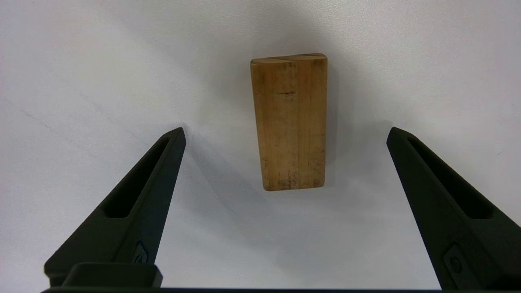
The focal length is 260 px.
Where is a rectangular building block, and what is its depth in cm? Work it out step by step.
Location: (290, 122)
Edges: (256, 125), (326, 119)
Size in the image = √((326 − 256)² + (125 − 119)²) = 70 px
Real size ≈ 3.1 cm
Depth = focal length × real size ÷ size in the image = 260 × 3.1 ÷ 70 = 11.5 cm
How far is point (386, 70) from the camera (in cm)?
13.1
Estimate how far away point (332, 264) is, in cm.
19.6
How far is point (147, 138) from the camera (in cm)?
14.3
